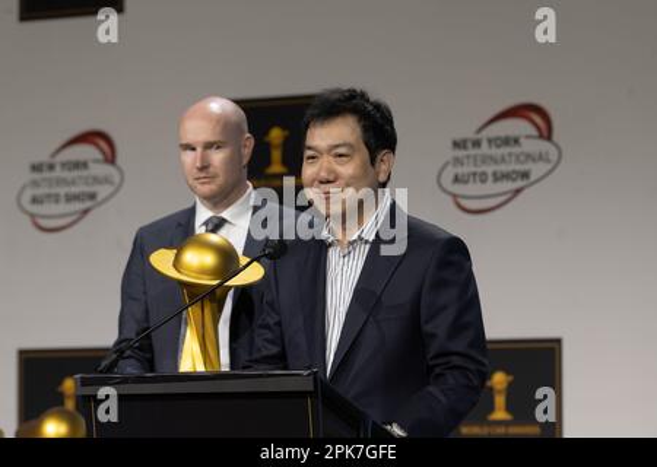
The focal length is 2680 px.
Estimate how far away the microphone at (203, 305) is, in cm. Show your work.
Edges: (97, 371), (283, 240)
Actual span across the line of sight ~ 42.6 cm
Span in pixels = sqrt((283 - 97)**2 + (371 - 240)**2) = 228 px
Distance = focal length * actual span / span in pixels = 2680 * 42.6 / 228 = 500.7 cm
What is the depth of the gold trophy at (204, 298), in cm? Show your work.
Edges: (206, 232), (206, 371)
Actual span across the line of sight ~ 28.7 cm
Span in pixels = 371 - 232 = 139 px
Distance = focal length * actual span / span in pixels = 2680 * 28.7 / 139 = 553.4 cm
